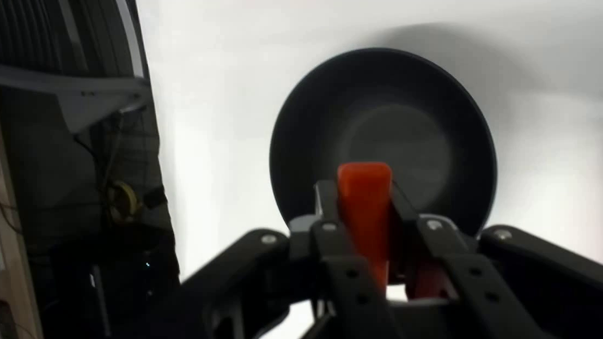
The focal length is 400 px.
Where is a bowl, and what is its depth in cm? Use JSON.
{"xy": [309, 120], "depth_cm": 38.7}
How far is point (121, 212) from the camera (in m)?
1.95
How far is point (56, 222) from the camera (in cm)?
184.0
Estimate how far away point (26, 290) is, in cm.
146.3
